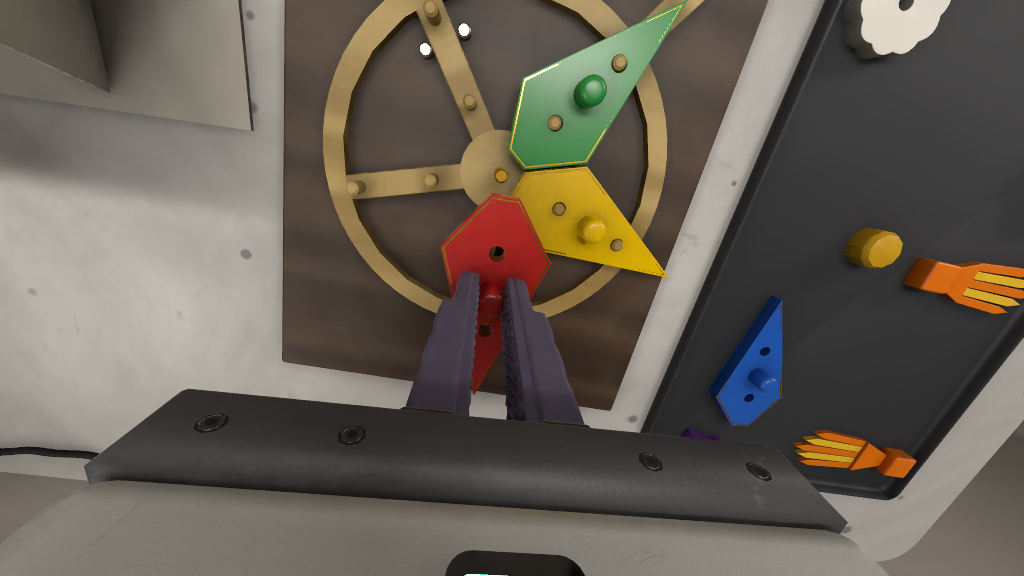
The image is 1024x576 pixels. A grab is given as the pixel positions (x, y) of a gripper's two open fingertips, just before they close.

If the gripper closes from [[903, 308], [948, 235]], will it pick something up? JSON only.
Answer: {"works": true}

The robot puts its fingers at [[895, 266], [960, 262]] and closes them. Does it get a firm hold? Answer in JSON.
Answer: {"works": true}

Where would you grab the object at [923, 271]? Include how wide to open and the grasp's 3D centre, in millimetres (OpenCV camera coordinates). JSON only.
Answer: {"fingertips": [[894, 287], [953, 260]], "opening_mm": 48, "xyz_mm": [342, -11, 299]}

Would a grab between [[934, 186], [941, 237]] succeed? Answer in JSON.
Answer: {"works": false, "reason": "misses"}

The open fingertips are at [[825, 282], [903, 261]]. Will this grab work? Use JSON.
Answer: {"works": false, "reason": "slips"}

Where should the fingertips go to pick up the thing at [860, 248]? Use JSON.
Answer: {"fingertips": [[849, 275], [884, 215]]}

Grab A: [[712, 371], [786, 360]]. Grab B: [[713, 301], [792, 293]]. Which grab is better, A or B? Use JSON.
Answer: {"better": "A", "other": "off_balance"}

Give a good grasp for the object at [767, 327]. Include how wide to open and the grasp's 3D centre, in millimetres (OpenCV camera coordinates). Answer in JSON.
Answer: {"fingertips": [[705, 376], [788, 356]], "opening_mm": 74, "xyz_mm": [208, 69, 318]}

